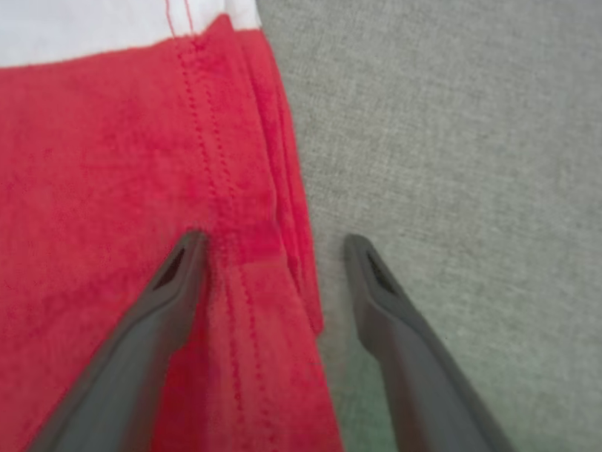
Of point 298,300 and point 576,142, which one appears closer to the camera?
point 298,300

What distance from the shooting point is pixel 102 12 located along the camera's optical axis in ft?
0.359

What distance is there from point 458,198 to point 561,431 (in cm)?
6.6

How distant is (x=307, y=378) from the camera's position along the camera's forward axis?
89 millimetres

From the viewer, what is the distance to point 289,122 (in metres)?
0.104

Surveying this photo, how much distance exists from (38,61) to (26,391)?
94 millimetres

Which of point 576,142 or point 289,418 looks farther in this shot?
point 576,142

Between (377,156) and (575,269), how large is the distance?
0.063 metres

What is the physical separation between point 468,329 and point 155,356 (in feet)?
0.255

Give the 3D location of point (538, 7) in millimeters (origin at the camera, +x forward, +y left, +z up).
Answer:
(129, -84, 77)

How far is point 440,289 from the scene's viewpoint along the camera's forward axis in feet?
0.326

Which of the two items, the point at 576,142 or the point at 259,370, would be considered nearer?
the point at 259,370

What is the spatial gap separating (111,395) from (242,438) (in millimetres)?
38

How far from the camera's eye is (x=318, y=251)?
9.8 centimetres

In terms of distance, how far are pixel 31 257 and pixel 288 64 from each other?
9.1 centimetres

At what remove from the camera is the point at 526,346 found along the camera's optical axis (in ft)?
0.323

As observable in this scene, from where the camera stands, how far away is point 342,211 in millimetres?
101

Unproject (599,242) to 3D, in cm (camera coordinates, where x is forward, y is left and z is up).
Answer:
(10.7, -8.6, -0.5)

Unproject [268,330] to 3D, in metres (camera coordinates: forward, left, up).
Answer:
(0.090, 0.008, -0.026)

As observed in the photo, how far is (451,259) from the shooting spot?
10.1 centimetres

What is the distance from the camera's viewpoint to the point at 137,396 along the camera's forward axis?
6.2 centimetres
